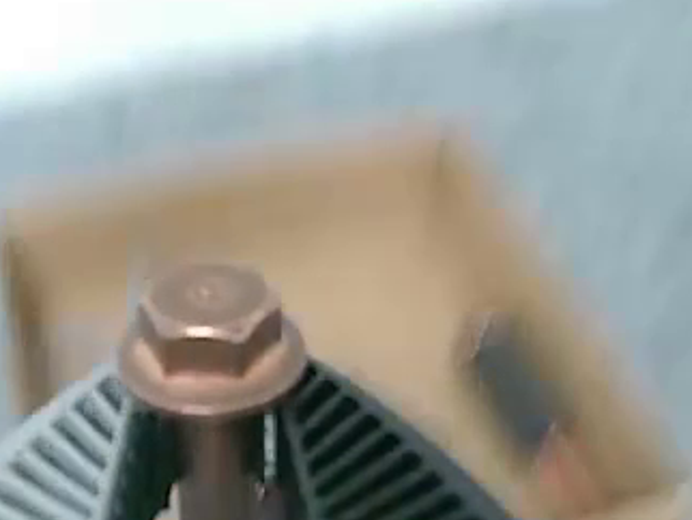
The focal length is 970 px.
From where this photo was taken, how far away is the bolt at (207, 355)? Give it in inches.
4.2 in
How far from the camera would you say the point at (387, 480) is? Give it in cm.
10.0 cm
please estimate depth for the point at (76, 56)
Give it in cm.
43.1 cm
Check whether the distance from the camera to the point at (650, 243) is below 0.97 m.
yes
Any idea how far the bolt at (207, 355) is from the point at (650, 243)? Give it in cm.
33.5 cm
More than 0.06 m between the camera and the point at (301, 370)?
yes
